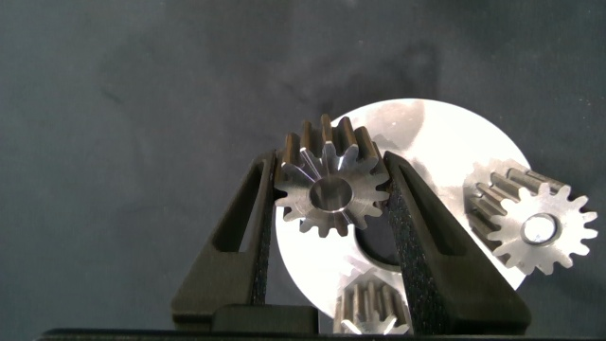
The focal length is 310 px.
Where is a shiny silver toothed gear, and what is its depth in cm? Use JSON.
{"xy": [331, 173], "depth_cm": 10.7}
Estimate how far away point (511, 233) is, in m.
0.127
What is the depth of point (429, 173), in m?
0.156
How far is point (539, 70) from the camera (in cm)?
14.7
